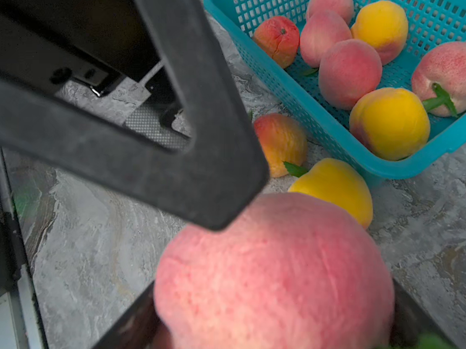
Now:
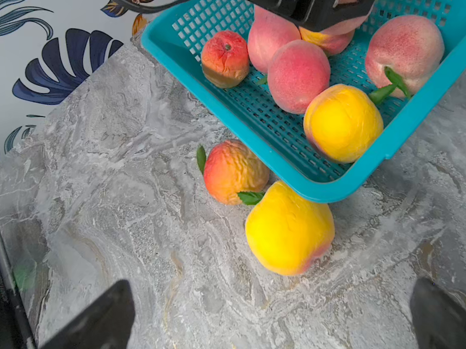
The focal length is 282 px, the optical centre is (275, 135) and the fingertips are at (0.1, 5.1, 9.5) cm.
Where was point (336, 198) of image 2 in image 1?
[398, 175]
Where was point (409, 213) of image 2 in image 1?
[437, 219]
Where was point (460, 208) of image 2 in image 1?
out of view
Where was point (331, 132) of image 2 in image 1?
[384, 125]
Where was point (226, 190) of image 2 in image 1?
[271, 156]
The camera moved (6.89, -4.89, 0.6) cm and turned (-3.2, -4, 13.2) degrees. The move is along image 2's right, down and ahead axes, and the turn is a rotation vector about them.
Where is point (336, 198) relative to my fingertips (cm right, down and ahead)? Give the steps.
Match in image 1: (398, 175)
Lens distortion: small
Without the rotation = (398, 175) rotated by (3.2, 4, -13.2) degrees = (426, 128)
Disparity in x = 426 − 336 = 90 px
Pixels from centre = 426 − 275 = 151 px
Depth = (focal length × move right − pixels from centre × move ahead) ÷ disparity = (282 × 6.89 − 151 × 0.6) ÷ 90 = (1942.98 − 90.6) ÷ 90 = 1852.38 ÷ 90 = 20.6 cm
Right of the camera ≈ 4.4 cm
Down from the camera ≈ 4.3 cm
Offset = (right, down, depth) − fingertips = (4.4, 4.3, 20.6) − (0.1, 5.1, 9.5) = (4.3, -0.8, 11.1) cm
Between the fingers? no
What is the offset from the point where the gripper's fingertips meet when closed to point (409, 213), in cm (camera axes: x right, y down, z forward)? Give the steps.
Match in image 1: (437, 219)
Lens distortion: small
Without the rotation = (437, 219) rotated by (3.2, 4, -13.2) degrees = (476, 163)
Disparity in x = 476 − 409 = 67 px
Pixels from centre = 476 − 275 = 201 px
Depth = (focal length × move right − pixels from centre × move ahead) ÷ disparity = (282 × 6.89 − 201 × 0.6) ÷ 67 = (1942.98 − 120.6) ÷ 67 = 1822.38 ÷ 67 = 27.2 cm
Right of the camera ≈ 13.0 cm
Down from the camera ≈ 7.0 cm
Offset = (right, down, depth) − fingertips = (13.0, 7.0, 27.2) − (0.1, 5.1, 9.5) = (12.9, 1.9, 17.7) cm
Between the fingers? no
